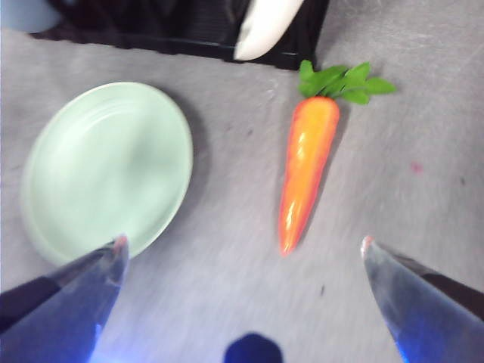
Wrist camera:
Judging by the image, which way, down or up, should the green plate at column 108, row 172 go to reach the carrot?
up
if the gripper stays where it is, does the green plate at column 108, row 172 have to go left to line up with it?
no
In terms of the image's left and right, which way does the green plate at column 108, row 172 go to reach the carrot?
right
